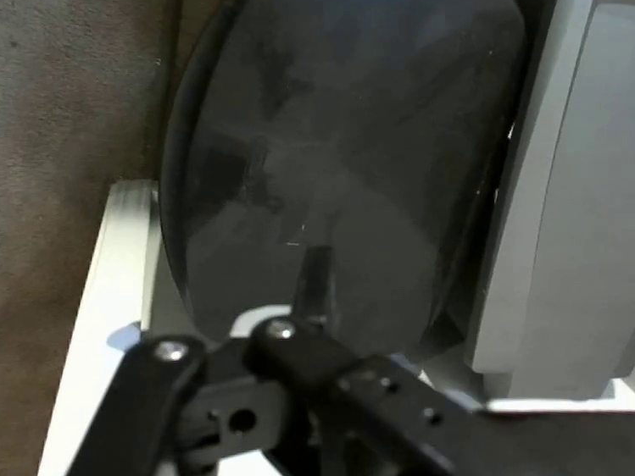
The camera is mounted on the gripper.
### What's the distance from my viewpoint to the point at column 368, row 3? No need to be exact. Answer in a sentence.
The depth of the point at column 368, row 3 is 0.50 metres.

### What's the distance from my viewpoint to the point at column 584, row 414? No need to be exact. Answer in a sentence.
The depth of the point at column 584, row 414 is 0.09 metres.

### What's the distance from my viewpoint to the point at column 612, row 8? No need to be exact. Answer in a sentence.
The depth of the point at column 612, row 8 is 0.51 metres.

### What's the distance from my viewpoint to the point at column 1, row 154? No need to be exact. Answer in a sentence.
The depth of the point at column 1, row 154 is 1.05 metres.

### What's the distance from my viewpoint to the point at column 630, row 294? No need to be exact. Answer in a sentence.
The depth of the point at column 630, row 294 is 0.63 metres.

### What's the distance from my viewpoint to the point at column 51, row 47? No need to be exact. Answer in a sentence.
The depth of the point at column 51, row 47 is 1.00 metres.

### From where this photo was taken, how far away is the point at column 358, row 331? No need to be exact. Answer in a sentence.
The distance between the lens and the point at column 358, row 331 is 0.62 metres.

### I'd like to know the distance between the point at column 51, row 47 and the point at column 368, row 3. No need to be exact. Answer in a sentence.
The distance of the point at column 51, row 47 from the point at column 368, row 3 is about 0.68 metres.

